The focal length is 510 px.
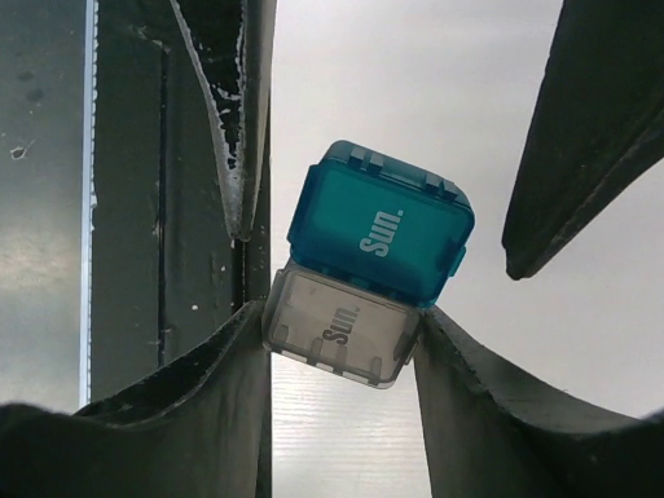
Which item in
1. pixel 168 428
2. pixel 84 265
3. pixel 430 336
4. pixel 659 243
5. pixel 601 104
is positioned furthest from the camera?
pixel 84 265

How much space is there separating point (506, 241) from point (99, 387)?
379 millimetres

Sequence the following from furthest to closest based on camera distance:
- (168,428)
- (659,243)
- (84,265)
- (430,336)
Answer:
(84,265) → (659,243) → (430,336) → (168,428)

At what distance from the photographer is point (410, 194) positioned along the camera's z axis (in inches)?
4.54

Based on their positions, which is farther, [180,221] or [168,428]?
[180,221]

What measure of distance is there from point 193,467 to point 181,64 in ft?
1.315

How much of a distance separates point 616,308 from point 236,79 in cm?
35.4

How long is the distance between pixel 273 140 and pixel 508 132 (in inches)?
7.10

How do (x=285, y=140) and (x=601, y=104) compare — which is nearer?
(x=601, y=104)

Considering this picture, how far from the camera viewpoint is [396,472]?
37.1cm

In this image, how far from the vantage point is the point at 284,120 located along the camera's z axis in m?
0.404

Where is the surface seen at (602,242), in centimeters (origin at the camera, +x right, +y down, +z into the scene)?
(19.7, -0.5, 36.0)

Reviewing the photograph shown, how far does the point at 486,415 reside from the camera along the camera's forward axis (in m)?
0.072

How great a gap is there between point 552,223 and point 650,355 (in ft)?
1.013

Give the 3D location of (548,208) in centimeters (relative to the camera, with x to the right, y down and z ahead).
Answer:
(4.8, -0.9, 11.1)

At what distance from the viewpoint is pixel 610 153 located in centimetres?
9.5

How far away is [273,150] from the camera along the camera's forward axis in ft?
1.325

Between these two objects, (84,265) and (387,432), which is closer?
(387,432)

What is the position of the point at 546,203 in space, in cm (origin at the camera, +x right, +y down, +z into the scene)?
(4.8, -1.0, 11.2)

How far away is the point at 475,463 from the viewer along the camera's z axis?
0.078m

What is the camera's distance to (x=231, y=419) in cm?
9.4

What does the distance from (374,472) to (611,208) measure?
0.261 metres

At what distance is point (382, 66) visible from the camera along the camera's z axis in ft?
1.293
